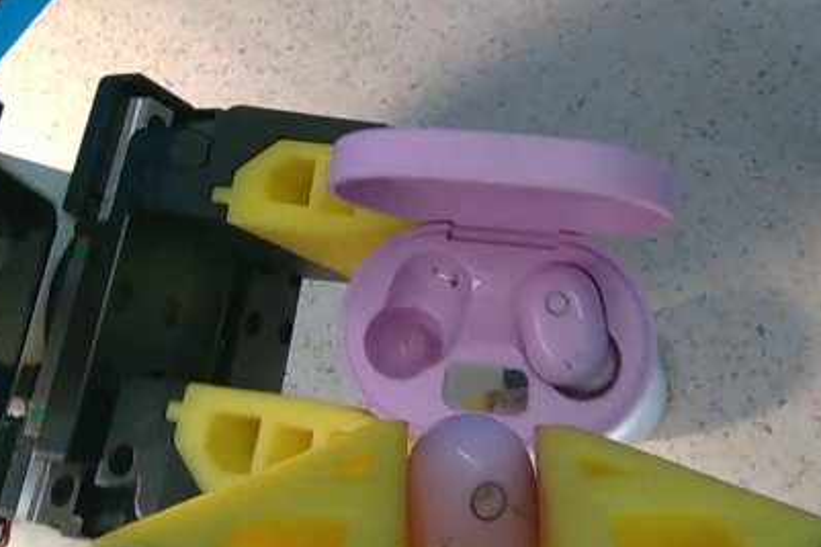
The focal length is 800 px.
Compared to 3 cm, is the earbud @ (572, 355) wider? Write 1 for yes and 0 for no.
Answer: 0
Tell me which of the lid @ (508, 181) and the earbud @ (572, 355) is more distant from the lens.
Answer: the earbud
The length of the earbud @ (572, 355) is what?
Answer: 2.4 cm
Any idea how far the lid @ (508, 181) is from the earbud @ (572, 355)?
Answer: 4.0 cm
